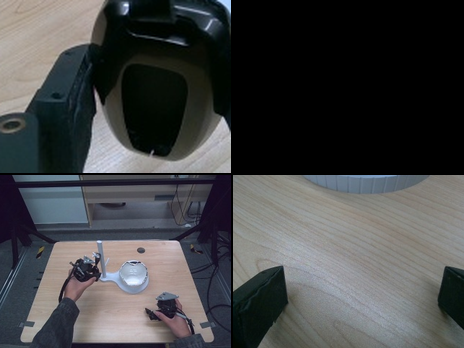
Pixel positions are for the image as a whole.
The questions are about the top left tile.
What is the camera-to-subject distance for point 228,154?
0.651ft

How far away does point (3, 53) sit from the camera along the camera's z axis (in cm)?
23.3

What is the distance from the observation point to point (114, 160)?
0.664ft

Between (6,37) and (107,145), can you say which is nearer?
(107,145)

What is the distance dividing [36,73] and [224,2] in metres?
0.143

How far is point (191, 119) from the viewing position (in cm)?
10.2

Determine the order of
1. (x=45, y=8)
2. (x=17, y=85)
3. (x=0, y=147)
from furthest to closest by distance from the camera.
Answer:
(x=45, y=8) > (x=17, y=85) > (x=0, y=147)

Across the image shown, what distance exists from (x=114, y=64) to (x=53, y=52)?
145 millimetres

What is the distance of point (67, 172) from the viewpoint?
81 mm

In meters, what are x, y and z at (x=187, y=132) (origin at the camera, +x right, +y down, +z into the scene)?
(0.024, 0.015, 0.108)

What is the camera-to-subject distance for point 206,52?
85mm

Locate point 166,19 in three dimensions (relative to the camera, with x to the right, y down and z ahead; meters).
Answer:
(0.014, -0.018, 0.084)

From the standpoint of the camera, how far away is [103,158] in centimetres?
20.3

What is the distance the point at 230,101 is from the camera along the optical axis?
96 millimetres

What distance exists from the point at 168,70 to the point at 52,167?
0.040 meters

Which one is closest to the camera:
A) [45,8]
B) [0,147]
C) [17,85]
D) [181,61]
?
[0,147]

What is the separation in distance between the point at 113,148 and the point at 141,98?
0.110m

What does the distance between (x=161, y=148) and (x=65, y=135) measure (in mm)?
52

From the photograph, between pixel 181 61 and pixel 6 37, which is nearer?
pixel 181 61

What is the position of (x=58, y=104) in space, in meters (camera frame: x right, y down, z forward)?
(-0.013, 0.004, 0.075)

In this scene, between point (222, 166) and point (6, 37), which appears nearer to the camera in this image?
point (222, 166)

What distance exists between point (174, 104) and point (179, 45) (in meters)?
0.021

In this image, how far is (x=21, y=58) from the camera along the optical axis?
23.1cm
